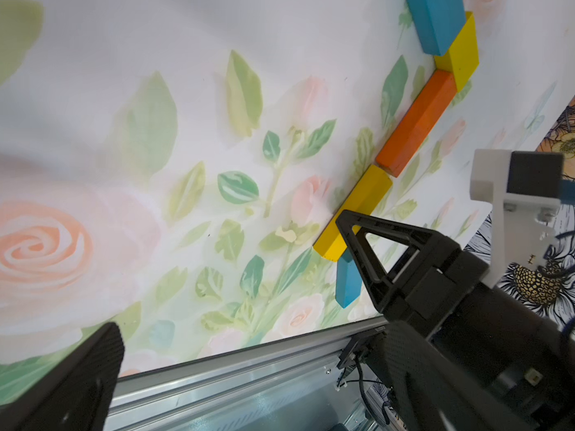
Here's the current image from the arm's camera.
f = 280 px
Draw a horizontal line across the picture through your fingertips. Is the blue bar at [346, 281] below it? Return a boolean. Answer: false
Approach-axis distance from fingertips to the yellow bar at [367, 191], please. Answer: about 14.7 cm
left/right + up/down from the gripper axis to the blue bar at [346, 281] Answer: 9.5 cm right, 13.7 cm down
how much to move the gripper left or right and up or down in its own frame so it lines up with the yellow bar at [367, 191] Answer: 9.4 cm right, 2.5 cm down
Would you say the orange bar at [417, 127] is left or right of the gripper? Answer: right
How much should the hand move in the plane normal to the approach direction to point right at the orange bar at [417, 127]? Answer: 13.3 cm right, 2.2 cm up
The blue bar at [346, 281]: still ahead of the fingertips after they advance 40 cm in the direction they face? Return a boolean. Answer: false
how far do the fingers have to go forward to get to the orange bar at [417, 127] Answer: about 16.4 cm
